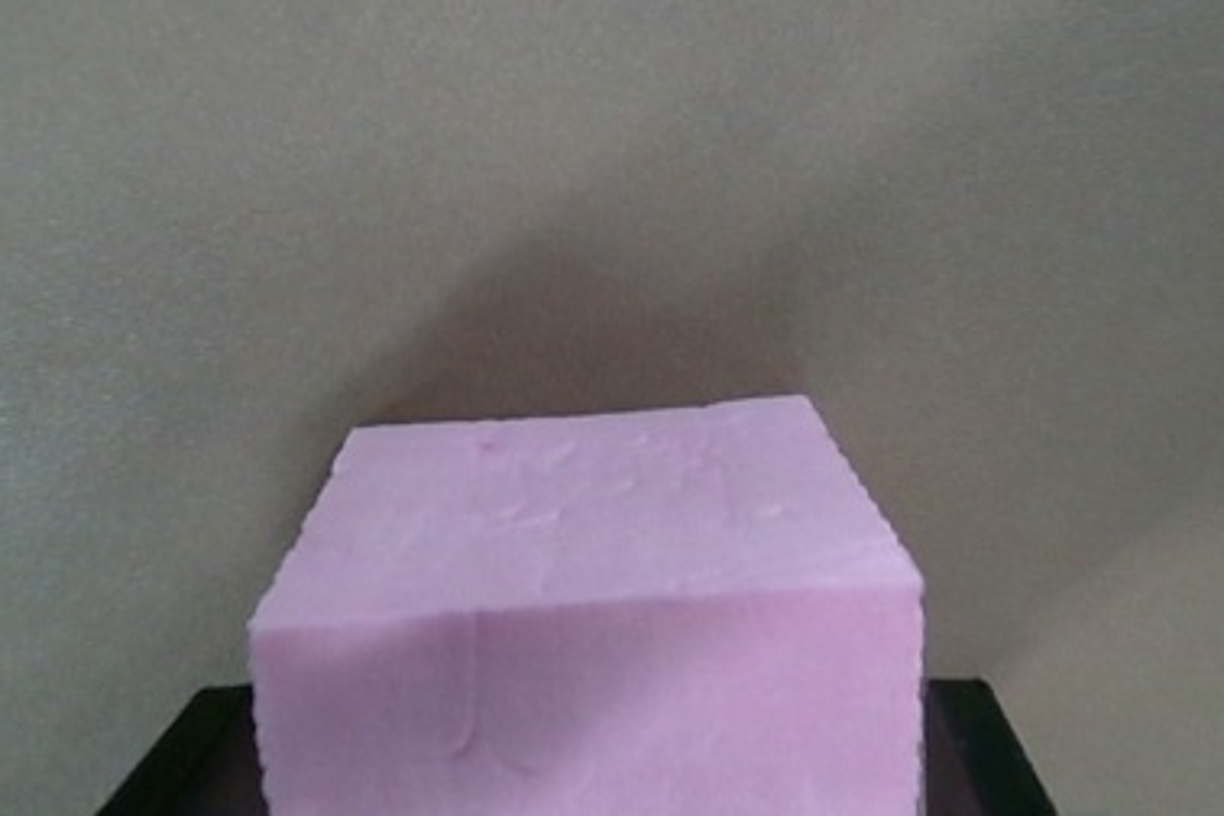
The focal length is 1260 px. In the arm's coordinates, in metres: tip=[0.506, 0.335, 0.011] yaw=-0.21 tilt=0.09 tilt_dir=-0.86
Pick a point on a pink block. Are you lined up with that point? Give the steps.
Pink block: at (590, 743)
Going straight down, the gripper lands at: (595, 713)
Gap right in the picture ≈ -0.001 m
Gap up in the picture ≈ 0.023 m, ignoring height (the point only appears below the landing spot because of the viewpoint)
Picture right, in the arm's axes = (cos(yaw), sin(yaw)) = (cos(-0.21), sin(-0.21)) = (0.978, -0.208)
Picture up, in the arm's axes = (-sin(yaw), cos(yaw)) = (0.208, 0.978)
Move = gap right × picture right + gap up × picture up = -0.001 × (0.978, -0.208) + 0.023 × (0.208, 0.978) = (0.004, 0.023) m
Goal = tip + move = (0.506, 0.335) + (0.004, 0.023) = (0.510, 0.358) m
Distance to move = √(0.004² + 0.023²) = 0.023 m
Lined up (within 0.02 m)? 0.023 ≥ 0.02, so no
